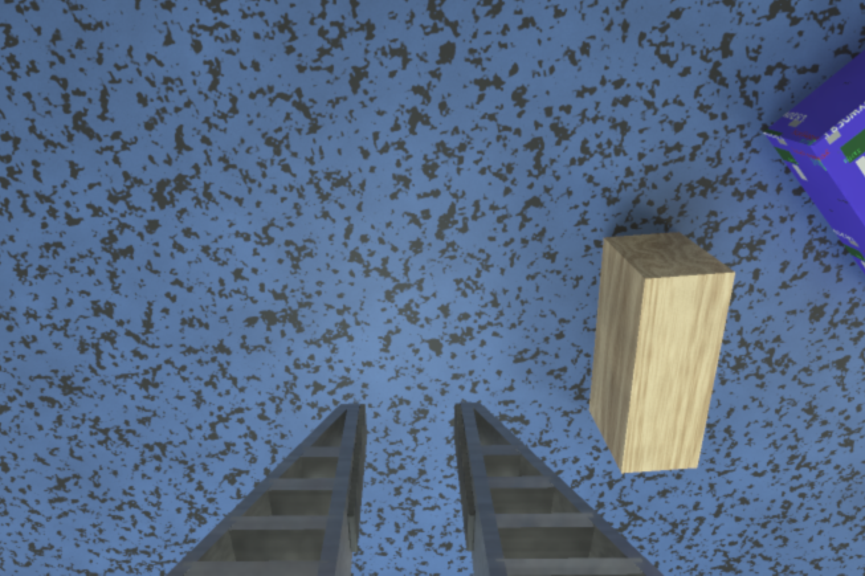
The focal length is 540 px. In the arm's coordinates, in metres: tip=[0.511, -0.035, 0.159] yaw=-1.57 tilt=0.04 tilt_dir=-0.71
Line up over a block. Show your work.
Block: pixel (657, 348)
Spot straight below the gripper: (398, 190)
Offset right in the image ≈ 0.114 m
Offset up in the image ≈ -0.061 m
Image right, in the arm's axes = (cos(yaw), sin(yaw)) = (cos(-1.57), sin(-1.57)) = (0.001, -1.000)
Image up, in the arm's axes = (-sin(yaw), cos(yaw)) = (1.000, 0.001)
Move = offset right × image right + offset up × image up = 0.114 × (0.001, -1.000) + (-0.061) × (1.000, 0.001) = (-0.061, -0.114) m
Target = tip + move = (0.511, -0.035) + (-0.061, -0.114) = (0.450, -0.149) m
Distance to move = √((-0.061)² + (-0.114)²) = 0.129 m
Lined up already (within 0.02 m)? 0.129 ≥ 0.02, so no
